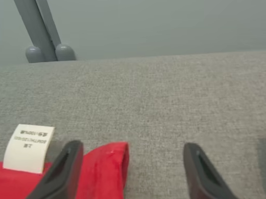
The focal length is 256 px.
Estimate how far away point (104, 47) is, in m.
0.548
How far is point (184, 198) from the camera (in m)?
0.140
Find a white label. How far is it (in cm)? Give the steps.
Pixel: (28, 149)
Edges: (21, 170), (34, 125)
Size in pixels = sqrt((34 - 21)**2 + (170 - 125)**2) = 47 px
True size ~ 2.9 cm
Depth = focal length * true size / size in pixels = 256 * 2.9 / 47 = 15.8 cm
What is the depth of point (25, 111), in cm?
20.8
